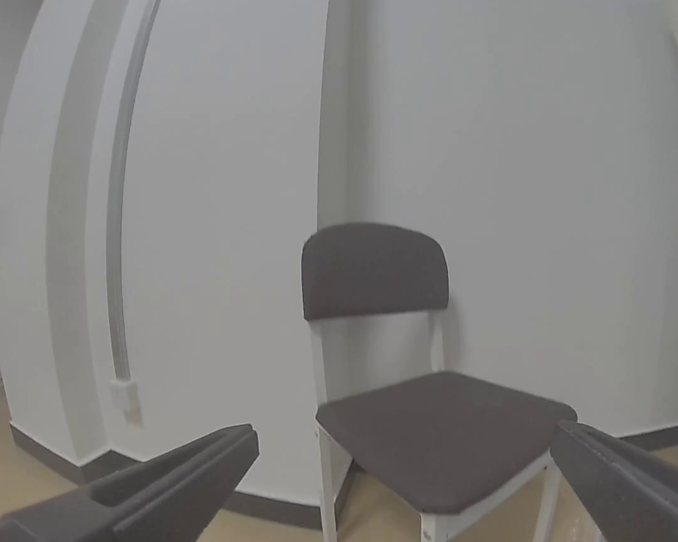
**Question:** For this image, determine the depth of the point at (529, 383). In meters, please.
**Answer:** Roughly 0.874 meters.

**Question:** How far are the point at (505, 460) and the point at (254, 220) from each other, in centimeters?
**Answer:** approx 69.2 centimeters

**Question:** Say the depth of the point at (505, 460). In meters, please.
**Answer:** The depth is 0.377 meters.

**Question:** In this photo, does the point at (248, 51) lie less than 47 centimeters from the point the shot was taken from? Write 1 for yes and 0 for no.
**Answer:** 0

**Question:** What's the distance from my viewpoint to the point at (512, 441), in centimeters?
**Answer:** Somewhere near 42.2 centimeters.

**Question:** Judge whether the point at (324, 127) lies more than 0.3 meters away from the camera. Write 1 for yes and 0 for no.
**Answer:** 1

